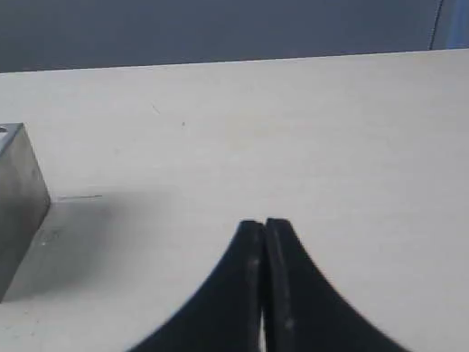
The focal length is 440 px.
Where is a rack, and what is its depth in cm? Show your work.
Position in the image: (6, 205)
Edge pixels: (14, 124), (14, 274)
Size in pixels = 274 - 124 = 150 px
Physical size: about 11.6 cm
Distance from the camera = focal length * physical size / size in pixels = 440 * 11.6 / 150 = 34.0 cm
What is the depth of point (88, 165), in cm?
46.1
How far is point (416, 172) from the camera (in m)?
0.43
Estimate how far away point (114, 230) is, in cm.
38.2
